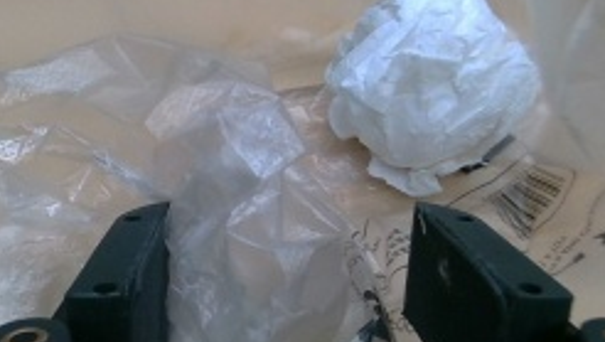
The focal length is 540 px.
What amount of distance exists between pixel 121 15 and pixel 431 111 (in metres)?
0.128

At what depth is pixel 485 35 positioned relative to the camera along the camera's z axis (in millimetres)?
145

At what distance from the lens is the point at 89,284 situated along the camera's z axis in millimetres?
71

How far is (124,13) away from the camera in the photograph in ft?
0.676

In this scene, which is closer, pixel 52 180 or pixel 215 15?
pixel 52 180

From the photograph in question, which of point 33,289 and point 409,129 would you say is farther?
point 409,129

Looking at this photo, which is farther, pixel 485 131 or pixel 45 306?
pixel 485 131

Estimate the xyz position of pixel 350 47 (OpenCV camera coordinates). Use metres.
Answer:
(0.012, -0.031, 0.143)

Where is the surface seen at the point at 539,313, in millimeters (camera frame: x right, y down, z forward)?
(31, 19, 74)

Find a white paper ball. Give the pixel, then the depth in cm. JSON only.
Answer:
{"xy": [436, 87], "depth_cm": 14.4}

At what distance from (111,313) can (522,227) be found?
13.4 centimetres

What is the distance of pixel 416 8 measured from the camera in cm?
14.2

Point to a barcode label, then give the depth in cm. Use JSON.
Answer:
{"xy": [534, 183], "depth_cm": 17.5}

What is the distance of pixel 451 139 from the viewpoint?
14.8 centimetres

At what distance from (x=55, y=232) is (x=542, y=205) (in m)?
0.143

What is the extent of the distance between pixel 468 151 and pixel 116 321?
112mm

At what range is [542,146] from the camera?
183mm

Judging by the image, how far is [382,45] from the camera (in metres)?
0.143

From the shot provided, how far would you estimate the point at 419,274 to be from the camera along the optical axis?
0.336 ft
